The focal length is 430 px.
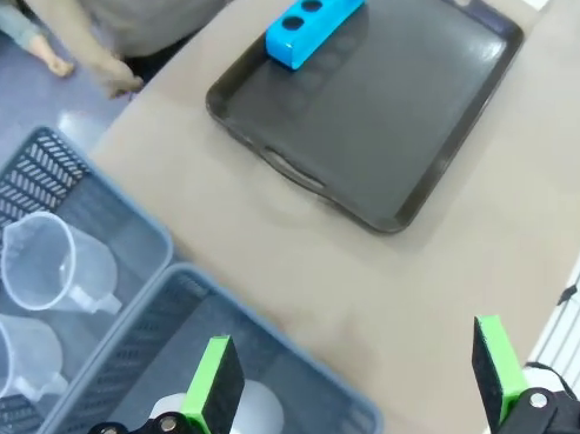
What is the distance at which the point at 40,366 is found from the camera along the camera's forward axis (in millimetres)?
395

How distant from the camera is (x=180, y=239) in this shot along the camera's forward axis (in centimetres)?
48.9

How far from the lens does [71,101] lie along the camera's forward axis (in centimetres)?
163.7

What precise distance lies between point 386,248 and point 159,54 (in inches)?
21.51

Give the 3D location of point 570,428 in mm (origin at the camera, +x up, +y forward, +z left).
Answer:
(-50, 75, -64)

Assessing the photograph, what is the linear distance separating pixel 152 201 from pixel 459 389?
42.4 cm

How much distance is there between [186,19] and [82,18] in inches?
7.28

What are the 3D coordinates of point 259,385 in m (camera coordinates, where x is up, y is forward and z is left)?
(-0.175, 0.421, 0.033)

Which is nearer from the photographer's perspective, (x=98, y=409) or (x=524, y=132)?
(x=98, y=409)

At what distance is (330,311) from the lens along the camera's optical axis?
0.463 metres

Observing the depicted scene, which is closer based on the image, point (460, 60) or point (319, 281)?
point (319, 281)

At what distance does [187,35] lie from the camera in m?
0.716

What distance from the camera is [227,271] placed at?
47.8cm

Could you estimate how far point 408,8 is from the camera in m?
0.563

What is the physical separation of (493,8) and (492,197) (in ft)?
0.973

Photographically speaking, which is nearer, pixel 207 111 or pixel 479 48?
pixel 207 111

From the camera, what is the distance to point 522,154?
0.503 meters
